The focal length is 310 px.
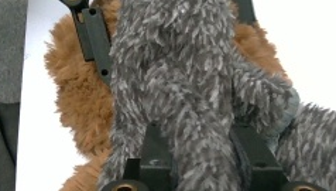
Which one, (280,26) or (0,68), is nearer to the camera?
(280,26)

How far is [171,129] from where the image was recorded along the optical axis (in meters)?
0.086

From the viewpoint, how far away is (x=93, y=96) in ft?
0.511

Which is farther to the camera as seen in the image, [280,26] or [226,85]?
[280,26]

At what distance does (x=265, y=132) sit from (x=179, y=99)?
0.033m

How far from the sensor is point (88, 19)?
140mm

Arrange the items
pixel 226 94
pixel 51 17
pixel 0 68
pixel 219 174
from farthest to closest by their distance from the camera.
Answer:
pixel 0 68 > pixel 51 17 > pixel 226 94 > pixel 219 174

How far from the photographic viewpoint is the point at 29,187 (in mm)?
212

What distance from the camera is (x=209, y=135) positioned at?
81mm

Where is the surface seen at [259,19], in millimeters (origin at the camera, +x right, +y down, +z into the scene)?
(94, -79, 326)

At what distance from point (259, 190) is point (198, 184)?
1.5 centimetres

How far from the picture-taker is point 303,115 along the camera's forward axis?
108 mm

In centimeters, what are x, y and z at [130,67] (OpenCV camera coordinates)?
(-1.2, -0.9, 9.8)

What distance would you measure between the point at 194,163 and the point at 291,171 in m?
0.047

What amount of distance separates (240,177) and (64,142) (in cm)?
18.6

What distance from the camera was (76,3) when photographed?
13.9 cm

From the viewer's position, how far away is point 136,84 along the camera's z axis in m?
0.098

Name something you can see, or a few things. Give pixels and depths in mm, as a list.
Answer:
- grey fuzzy cloth (185,91): 92 mm
